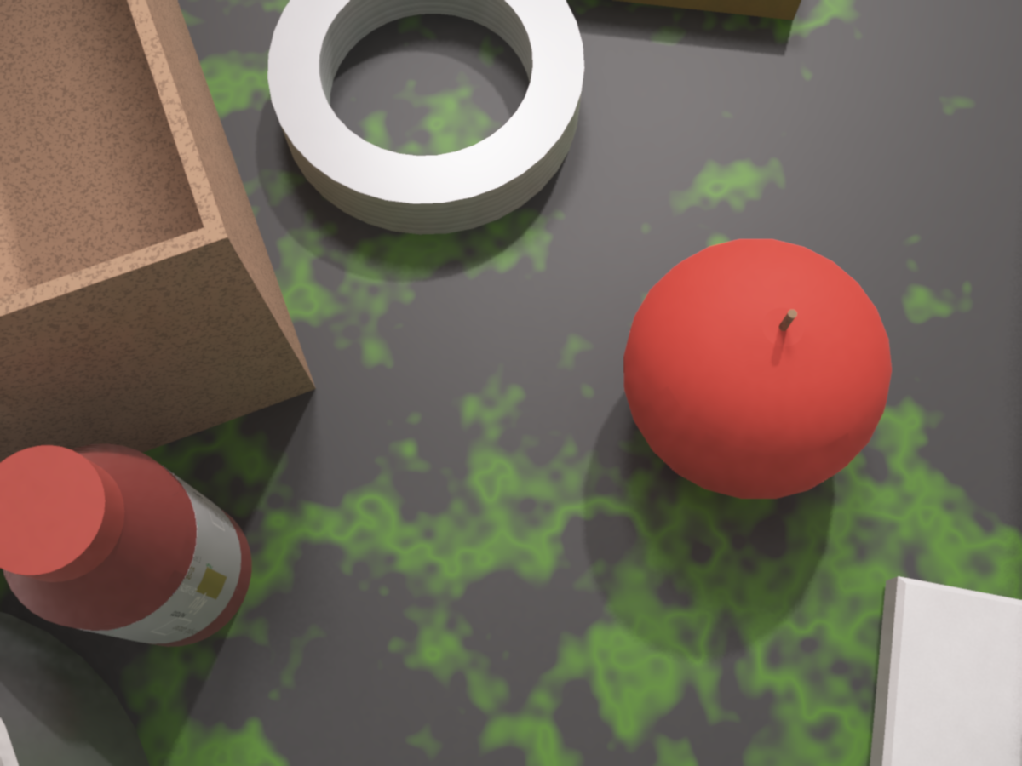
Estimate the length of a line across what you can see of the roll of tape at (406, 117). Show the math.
True size ~ 10.4 cm
Endpoints: (278, 117), (577, 117)
Size in the image = 577 - 278 = 299 px
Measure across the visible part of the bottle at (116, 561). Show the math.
True size ~ 4.7 cm
Endpoints: (102, 633), (139, 452)
Size in the image = sqrt((139 - 102)**2 + (633 - 452)**2) = 185 px
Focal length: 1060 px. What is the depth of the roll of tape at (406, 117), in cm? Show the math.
Depth = focal length * true size / size in the image = 1060 * 10.4 / 299 = 36.9 cm
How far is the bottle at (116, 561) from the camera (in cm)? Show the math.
Depth = focal length * true size / size in the image = 1060 * 4.7 / 185 = 26.9 cm
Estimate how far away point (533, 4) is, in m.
0.38
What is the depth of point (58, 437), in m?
0.32
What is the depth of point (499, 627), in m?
0.34
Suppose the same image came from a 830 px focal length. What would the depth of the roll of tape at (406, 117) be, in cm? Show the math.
Depth = focal length * true size / size in the image = 830 * 10.4 / 299 = 28.9 cm
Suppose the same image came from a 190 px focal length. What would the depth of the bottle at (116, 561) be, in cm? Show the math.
Depth = focal length * true size / size in the image = 190 * 4.7 / 185 = 4.8 cm
